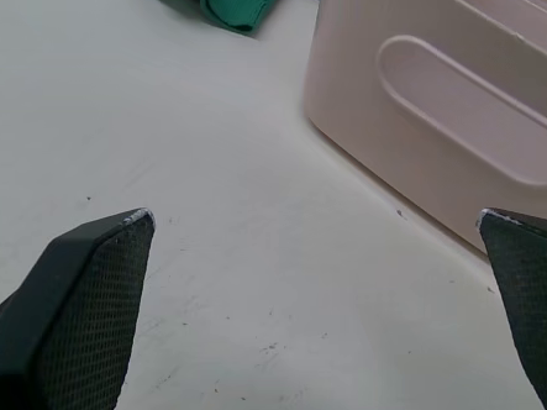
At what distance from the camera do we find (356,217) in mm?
204

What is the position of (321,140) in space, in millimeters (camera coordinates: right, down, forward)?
(22, -30, 221)

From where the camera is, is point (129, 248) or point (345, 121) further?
point (345, 121)

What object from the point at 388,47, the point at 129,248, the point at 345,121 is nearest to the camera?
the point at 129,248

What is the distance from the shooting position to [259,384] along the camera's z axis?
6.47 inches

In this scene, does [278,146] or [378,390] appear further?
[278,146]

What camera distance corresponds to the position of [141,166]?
199 millimetres

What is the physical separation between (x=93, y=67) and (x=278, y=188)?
0.340 ft

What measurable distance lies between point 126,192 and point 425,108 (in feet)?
0.39

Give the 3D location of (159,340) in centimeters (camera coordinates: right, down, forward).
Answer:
(-3.8, 4.5, 16.6)

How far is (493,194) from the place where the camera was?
0.575 ft

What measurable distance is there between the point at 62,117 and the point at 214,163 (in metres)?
0.07

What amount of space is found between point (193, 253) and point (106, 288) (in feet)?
0.35

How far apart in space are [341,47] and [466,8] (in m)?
0.05

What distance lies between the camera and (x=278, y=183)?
0.676ft

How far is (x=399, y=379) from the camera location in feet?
0.57

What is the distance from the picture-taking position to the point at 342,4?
0.17 meters

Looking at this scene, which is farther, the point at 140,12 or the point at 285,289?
the point at 140,12

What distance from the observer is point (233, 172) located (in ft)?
0.67

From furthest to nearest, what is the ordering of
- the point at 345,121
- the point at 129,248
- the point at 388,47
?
the point at 345,121
the point at 388,47
the point at 129,248

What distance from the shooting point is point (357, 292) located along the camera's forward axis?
187mm

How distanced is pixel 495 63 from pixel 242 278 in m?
0.11

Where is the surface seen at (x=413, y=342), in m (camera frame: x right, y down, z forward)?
(0.051, 0.050, 0.180)
